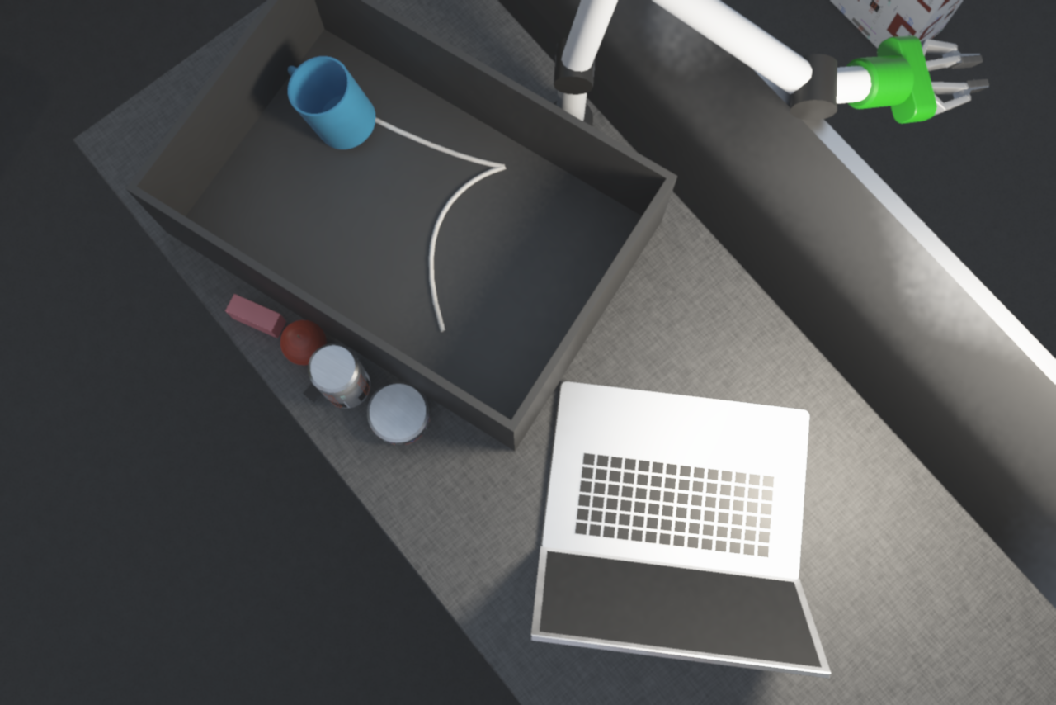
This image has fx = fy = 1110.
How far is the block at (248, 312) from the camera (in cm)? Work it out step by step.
Physical size: about 8.2 cm
Endpoints: (228, 303), (282, 328)
Apparent size = sqrt((282 - 228)^2 + (328 - 303)^2) = 60 px
Depth = focal length * physical size / apparent size = 1110 * 8.2 / 60 = 151.7 cm
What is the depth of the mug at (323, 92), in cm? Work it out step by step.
Physical size: about 13.5 cm
Endpoints: (302, 64), (361, 142)
Apparent size = sqrt((361 - 302)^2 + (142 - 64)^2) = 98 px
Depth = focal length * physical size / apparent size = 1110 * 13.5 / 98 = 152.9 cm
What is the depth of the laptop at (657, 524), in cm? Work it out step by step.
Physical size: about 34.8 cm
Endpoints: (545, 510), (801, 542)
Apparent size = sqrt((801 - 545)^2 + (542 - 510)^2) = 258 px
Depth = focal length * physical size / apparent size = 1110 * 34.8 / 258 = 149.7 cm
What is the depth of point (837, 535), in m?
1.52
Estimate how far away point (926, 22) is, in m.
2.36
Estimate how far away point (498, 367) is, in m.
1.56
